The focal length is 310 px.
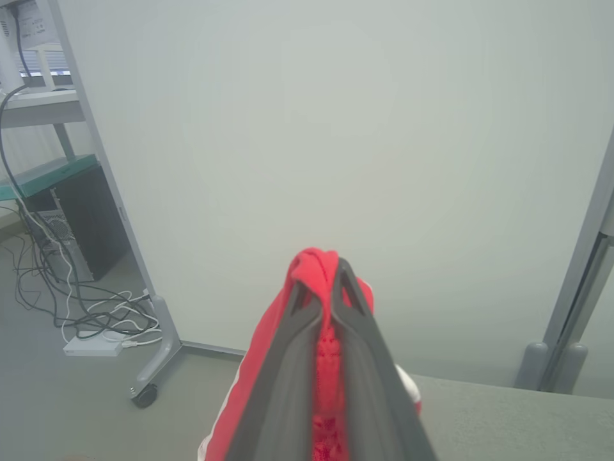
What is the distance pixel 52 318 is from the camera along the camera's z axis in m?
1.242

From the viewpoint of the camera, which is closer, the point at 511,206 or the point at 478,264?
the point at 511,206

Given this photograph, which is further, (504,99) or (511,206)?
(511,206)

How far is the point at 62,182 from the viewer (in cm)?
131.3

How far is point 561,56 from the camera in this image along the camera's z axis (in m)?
0.403

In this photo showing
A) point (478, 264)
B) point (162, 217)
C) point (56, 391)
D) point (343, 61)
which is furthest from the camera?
point (56, 391)

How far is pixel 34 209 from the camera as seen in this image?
129.5 cm

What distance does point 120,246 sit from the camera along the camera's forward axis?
1638mm

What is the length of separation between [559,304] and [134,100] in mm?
913

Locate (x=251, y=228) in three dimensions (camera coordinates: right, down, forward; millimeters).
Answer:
(-118, -3, 692)

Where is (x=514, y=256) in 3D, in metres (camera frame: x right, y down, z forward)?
(0.377, 0.047, 0.538)

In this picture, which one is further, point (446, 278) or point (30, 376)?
point (30, 376)

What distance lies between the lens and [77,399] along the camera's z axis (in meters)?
0.879

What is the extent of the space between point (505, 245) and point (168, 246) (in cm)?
74.0

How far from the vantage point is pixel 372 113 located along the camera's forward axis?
51.5 centimetres

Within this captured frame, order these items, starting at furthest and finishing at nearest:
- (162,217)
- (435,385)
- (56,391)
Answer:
(56,391) → (162,217) → (435,385)

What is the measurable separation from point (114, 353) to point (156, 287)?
0.346m

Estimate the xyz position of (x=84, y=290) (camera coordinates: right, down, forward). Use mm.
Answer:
(-954, 259, 1396)

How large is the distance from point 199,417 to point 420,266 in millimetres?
658

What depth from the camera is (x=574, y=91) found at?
0.414 metres

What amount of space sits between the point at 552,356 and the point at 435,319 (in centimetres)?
26.1

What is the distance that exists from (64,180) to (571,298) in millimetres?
1701

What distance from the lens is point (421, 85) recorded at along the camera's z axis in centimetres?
47.5
